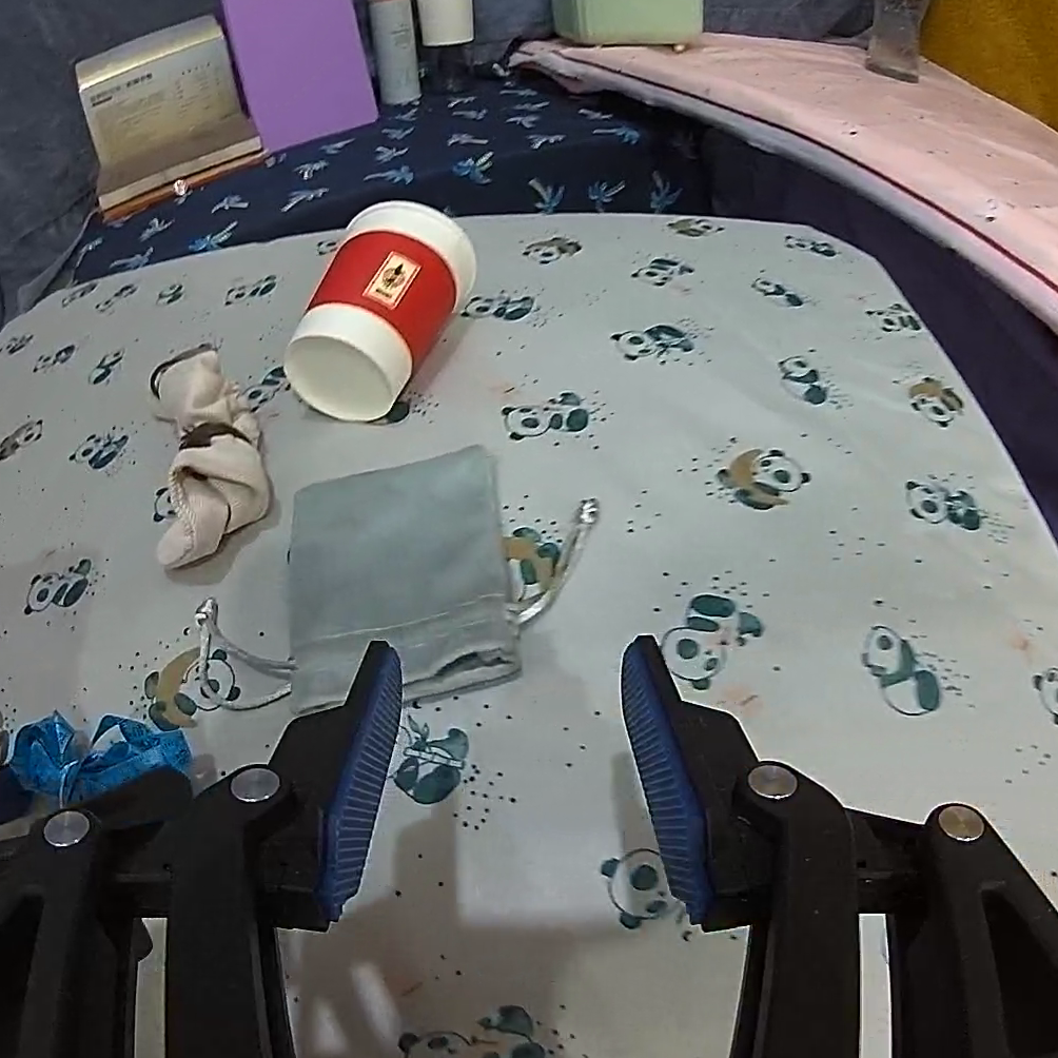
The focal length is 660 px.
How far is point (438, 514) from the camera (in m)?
0.23
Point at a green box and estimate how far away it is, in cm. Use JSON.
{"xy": [624, 2], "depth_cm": 65.9}
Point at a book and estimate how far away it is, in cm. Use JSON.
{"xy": [160, 97], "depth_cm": 64.7}
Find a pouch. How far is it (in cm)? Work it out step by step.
Location: (403, 582)
Edge pixels: (287, 599), (508, 562)
Size in the image = sqrt((508 - 287)**2 + (599 - 562)**2) = 224 px
Real size ~ 7.7 cm
Distance = focal length * real size / size in the image = 660 * 7.7 / 224 = 22.7 cm
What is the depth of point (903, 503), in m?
0.22
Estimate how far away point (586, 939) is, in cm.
13.7
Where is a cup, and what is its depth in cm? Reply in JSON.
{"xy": [381, 308], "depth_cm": 25.0}
